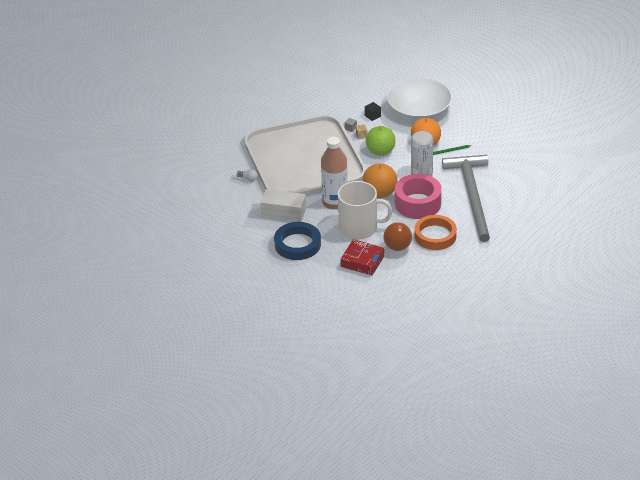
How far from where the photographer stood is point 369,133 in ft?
14.122

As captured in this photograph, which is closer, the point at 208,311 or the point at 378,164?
the point at 208,311

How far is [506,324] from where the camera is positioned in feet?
12.696

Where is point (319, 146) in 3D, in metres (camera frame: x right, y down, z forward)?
(-0.001, -0.233, 4.360)

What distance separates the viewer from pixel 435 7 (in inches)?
189.61

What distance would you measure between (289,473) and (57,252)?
2.904 feet

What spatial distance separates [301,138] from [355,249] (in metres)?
0.469

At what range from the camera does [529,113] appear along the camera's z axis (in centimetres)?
444.4

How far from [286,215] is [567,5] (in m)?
1.166

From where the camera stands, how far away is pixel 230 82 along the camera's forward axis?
4.578 m

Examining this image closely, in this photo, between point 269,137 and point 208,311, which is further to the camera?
point 269,137

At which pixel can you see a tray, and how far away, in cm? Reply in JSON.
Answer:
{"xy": [299, 153], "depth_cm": 434.1}

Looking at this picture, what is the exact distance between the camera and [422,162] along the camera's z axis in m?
4.184

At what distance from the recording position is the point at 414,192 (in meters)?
4.213

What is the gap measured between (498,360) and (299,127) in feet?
3.096

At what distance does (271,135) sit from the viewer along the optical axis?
4399 mm

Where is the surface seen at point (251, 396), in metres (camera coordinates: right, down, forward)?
(-0.146, 0.333, 3.725)
